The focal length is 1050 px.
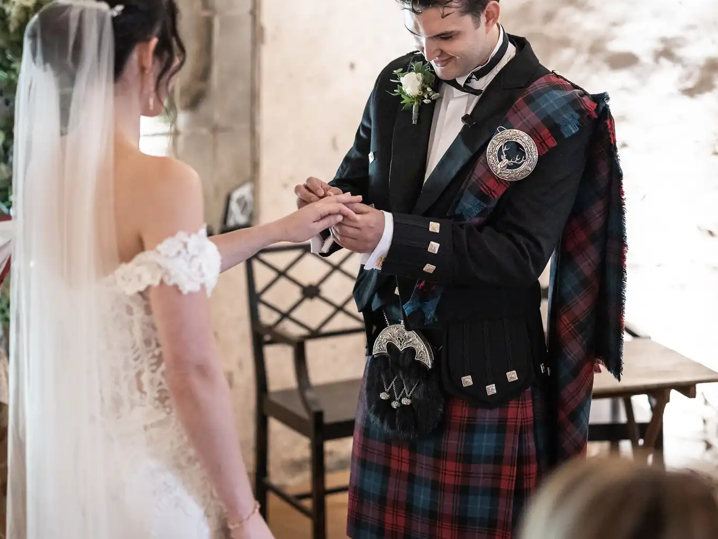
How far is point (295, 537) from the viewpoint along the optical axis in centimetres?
362

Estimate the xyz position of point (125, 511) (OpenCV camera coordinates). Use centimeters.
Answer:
(-37, 39, 168)

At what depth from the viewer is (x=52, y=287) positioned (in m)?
1.70

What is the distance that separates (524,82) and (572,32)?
192cm

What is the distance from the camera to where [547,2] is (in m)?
3.92

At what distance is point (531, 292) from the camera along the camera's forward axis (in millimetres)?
2188

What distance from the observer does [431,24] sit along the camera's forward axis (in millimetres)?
2046

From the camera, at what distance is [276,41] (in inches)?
147

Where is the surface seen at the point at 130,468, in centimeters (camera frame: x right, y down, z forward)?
(-37, 32, 168)

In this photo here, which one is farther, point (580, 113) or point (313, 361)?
point (313, 361)

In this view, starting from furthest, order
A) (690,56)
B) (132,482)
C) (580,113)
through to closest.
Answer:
(690,56), (580,113), (132,482)

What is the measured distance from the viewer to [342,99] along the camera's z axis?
3916 millimetres

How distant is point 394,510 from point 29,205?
3.25 feet

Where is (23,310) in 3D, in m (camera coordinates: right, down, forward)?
(-0.57, 0.07, 1.77)

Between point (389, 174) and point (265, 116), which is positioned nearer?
point (389, 174)

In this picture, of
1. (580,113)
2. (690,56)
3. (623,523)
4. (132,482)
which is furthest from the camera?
(690,56)

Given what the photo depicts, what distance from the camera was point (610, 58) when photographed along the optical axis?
12.7 feet

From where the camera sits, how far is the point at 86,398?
1686 millimetres

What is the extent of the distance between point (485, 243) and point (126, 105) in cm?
74

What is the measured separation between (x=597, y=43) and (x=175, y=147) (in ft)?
5.23

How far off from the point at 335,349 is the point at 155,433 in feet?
7.92

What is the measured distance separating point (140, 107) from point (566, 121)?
83 cm

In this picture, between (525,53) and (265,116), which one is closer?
(525,53)
